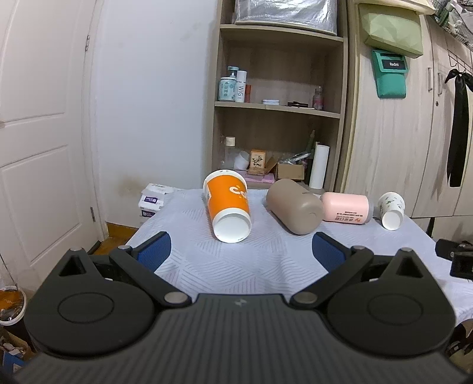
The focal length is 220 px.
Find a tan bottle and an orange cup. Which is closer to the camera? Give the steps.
Tan bottle: at (293, 206), depth ≈ 35.9 cm
Orange cup: at (227, 211), depth ≈ 32.4 cm
Depths: 32.4 < 35.9
Closer to the camera: orange cup
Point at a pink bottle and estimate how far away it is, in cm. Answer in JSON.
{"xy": [346, 208], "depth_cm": 40.0}
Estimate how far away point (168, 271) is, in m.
0.26
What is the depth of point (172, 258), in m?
0.28
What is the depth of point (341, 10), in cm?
58.4
